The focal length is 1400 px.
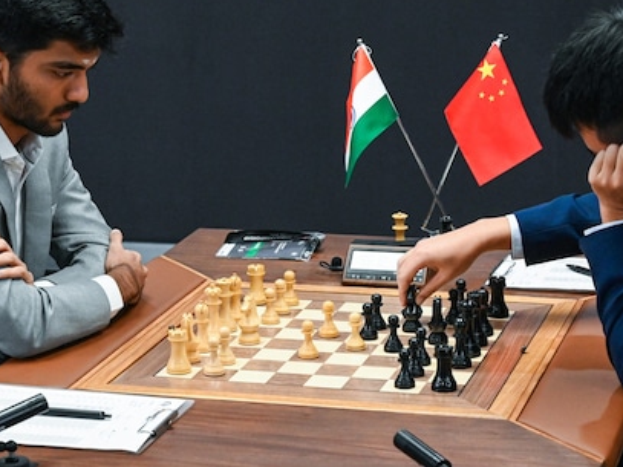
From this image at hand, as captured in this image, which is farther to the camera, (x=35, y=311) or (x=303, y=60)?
(x=303, y=60)

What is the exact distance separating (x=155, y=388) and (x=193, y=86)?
3.59 m

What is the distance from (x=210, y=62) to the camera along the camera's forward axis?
5824mm

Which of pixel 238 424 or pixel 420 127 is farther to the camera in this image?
pixel 420 127

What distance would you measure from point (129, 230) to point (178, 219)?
0.23 meters

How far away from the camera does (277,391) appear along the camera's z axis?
2377 millimetres

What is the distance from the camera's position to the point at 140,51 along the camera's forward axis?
5.87m

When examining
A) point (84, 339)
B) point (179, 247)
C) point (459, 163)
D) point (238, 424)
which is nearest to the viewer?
point (238, 424)

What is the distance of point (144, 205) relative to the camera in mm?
6033

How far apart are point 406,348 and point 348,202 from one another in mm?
3243

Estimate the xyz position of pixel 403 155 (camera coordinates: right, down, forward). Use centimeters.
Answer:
(37, -32, 571)

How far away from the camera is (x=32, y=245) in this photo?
2.98 metres

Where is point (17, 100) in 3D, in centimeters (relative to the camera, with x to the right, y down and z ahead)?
(-58, -26, 277)

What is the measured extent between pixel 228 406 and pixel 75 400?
0.25 meters

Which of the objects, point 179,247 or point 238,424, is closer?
point 238,424

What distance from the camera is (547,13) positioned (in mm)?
5426

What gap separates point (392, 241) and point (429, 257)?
50 cm

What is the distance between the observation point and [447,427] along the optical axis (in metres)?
2.17

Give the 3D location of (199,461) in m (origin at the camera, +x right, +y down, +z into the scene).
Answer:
(-0.16, 0.33, 2.03)

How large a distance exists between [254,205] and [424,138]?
2.59 feet

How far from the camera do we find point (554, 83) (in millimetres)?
2271

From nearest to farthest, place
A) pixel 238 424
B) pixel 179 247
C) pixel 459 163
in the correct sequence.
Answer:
1. pixel 238 424
2. pixel 179 247
3. pixel 459 163

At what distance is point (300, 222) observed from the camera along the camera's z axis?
589 centimetres
